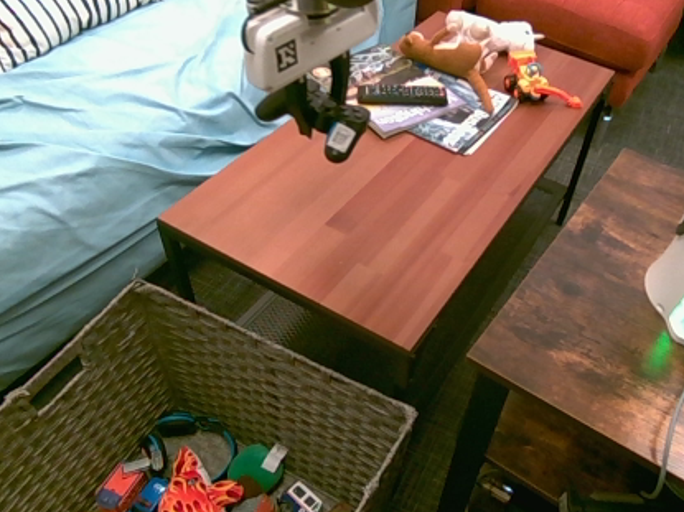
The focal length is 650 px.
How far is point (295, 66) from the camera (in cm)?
75.2
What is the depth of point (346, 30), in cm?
79.2
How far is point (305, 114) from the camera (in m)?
0.817
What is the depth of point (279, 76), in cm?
73.9
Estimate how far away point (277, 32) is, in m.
0.705
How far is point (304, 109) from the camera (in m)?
0.811
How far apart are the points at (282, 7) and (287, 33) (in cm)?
2.8
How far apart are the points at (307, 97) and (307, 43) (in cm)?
7.4
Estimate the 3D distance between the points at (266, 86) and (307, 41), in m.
0.073
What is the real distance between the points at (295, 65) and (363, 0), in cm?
17.6
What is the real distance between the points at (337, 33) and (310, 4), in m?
0.077
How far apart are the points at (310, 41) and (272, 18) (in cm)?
5.7
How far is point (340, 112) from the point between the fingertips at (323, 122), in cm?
2.6
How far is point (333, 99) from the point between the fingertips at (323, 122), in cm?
3.3
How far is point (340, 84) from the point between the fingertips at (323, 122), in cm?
5.8
